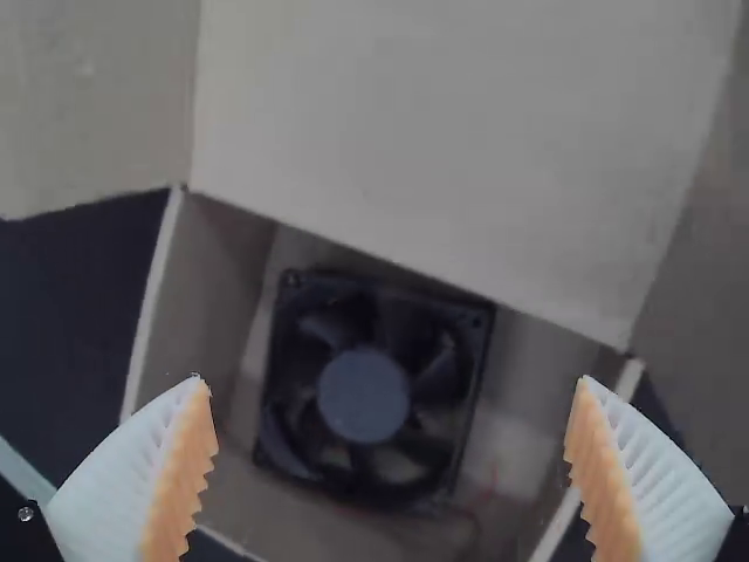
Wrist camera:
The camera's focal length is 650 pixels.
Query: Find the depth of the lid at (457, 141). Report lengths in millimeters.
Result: 179 millimeters or so.
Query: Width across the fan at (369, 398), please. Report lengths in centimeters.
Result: 9.2 centimeters wide.
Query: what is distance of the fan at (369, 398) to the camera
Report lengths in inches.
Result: 10.7 inches from the camera.
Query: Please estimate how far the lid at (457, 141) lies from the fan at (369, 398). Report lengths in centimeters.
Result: Estimated: 13.1 centimeters.
